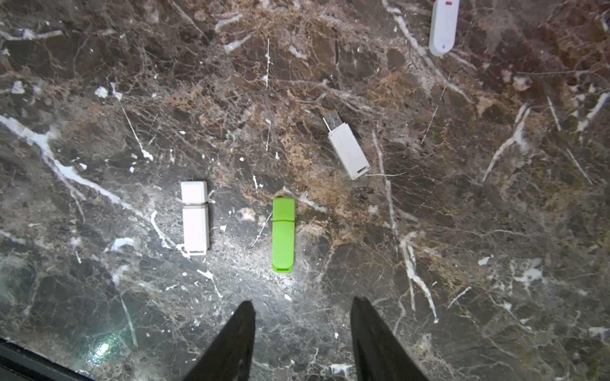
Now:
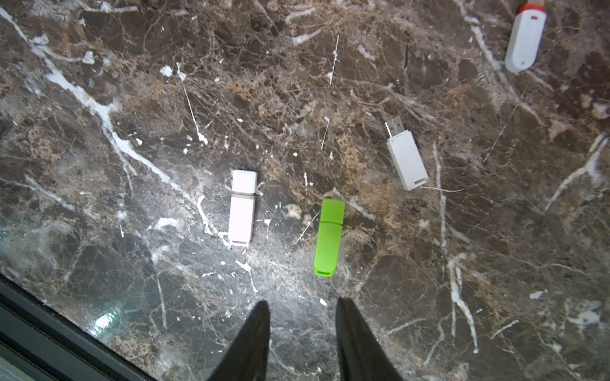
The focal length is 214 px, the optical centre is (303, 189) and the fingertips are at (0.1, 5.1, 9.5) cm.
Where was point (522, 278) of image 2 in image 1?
[469, 248]
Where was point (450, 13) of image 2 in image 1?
[373, 6]
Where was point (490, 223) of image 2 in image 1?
[434, 200]
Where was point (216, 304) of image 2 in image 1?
[183, 314]
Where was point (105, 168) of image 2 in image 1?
[52, 197]
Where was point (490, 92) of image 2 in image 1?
[419, 77]
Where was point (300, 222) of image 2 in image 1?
[255, 224]
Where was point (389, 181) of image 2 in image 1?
[336, 173]
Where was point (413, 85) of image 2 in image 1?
[346, 78]
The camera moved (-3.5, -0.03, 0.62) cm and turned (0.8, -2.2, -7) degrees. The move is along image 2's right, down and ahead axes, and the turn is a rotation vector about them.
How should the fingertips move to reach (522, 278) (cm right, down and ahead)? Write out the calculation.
Match in image 1: (469, 248)
Lens distortion: small
Without the rotation = (469, 248) rotated by (-0.8, 2.2, 7) degrees = (474, 274)
Shift in x = 474 - 522 = -48 px
Pixels from centre = 474 - 303 = 171 px
Depth = (focal length * move right - pixels from centre * move ahead) / shift = (214 * (-3.5) - 171 * 0.62) / (-48) = (-749 - 106.02) / (-48) = -855.02 / (-48) = 17.8 cm
Right of the camera: about 18.3 cm
Down from the camera: about 7.0 cm
Offset = (right, down, depth) - fingertips = (18.3, 7.0, 17.8) - (0.1, 5.1, 9.5) = (18.2, 1.9, 8.3) cm
Between the fingers? no
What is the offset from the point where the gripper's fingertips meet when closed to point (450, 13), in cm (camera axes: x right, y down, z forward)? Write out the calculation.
Match in image 1: (373, 6)
Lens distortion: small
Without the rotation = (373, 6) rotated by (-0.8, 2.2, 7) degrees = (403, 19)
Shift in x = 403 - 450 = -47 px
Pixels from centre = 403 - 303 = 100 px
Depth = (focal length * move right - pixels from centre * move ahead) / shift = (214 * (-3.5) - 100 * 0.62) / (-47) = (-749 - 62) / (-47) = -811 / (-47) = 17.3 cm
Right of the camera: about 11.9 cm
Down from the camera: about -13.3 cm
Offset = (right, down, depth) - fingertips = (11.9, -13.3, 17.3) - (0.1, 5.1, 9.5) = (11.8, -18.4, 7.8) cm
Between the fingers? no
